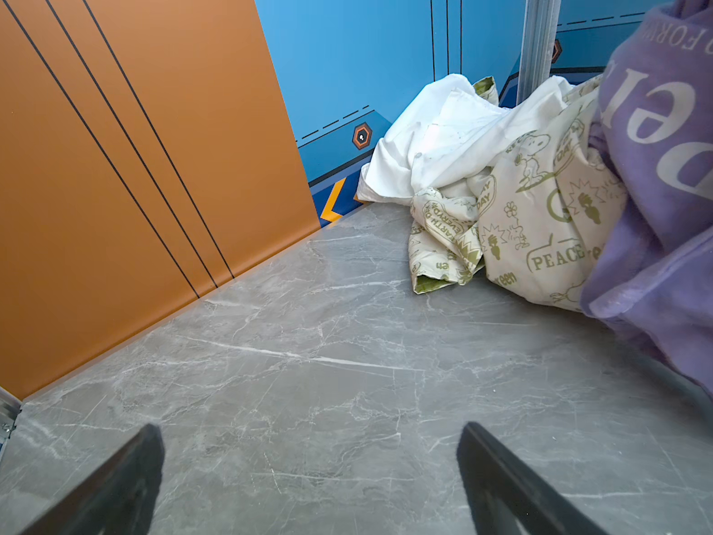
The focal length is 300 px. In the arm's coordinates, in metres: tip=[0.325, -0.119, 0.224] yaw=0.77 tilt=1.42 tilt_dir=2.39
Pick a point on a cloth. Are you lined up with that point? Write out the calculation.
Cloth: pixel (672, 284)
Going straight down, the gripper lands: below the image
Gap right in the image ~ 0.226 m
Gap up in the image ~ 0.111 m
Image right, in the arm's axes = (cos(yaw), sin(yaw)) = (cos(0.77), sin(0.77)) = (0.718, 0.696)
Image up, in the arm's axes = (-sin(yaw), cos(yaw)) = (-0.696, 0.718)
Move = gap right * image right + gap up * image up = 0.226 * (0.718, 0.696) + 0.111 * (-0.696, 0.718) = (0.085, 0.237) m
Target = tip + move = (0.325, -0.119) + (0.085, 0.237) = (0.410, 0.118) m
Distance to move = sqrt(0.085**2 + 0.237**2) = 0.252 m
Lined up (within 0.02 m)? 0.252 >= 0.02, so no
